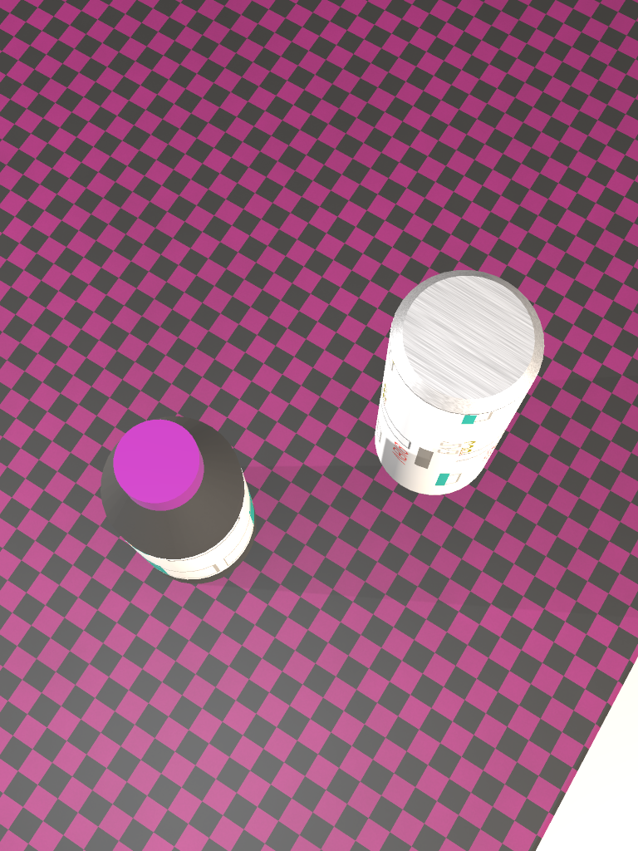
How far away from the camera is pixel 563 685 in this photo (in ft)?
1.487

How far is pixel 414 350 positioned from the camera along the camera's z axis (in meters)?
0.355

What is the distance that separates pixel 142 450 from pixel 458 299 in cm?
12.1

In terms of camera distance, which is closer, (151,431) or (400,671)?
(151,431)

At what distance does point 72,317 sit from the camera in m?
0.504

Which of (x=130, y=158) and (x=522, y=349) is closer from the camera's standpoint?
(x=522, y=349)

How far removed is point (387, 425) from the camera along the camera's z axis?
1.376 ft

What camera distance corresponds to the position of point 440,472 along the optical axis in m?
0.431

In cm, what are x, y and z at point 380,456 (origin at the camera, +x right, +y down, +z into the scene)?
(2.8, 1.4, 47.2)

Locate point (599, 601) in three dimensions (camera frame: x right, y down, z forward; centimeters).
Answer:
(12.4, 7.8, 46.3)

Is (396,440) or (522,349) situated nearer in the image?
(522,349)

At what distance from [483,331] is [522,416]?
14.0cm

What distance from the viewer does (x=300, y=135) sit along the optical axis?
0.530 meters

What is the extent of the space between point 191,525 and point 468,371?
11.5cm

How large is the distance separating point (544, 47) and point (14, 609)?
1.258ft

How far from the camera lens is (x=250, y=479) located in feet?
1.576

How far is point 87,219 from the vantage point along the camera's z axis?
51.8 cm
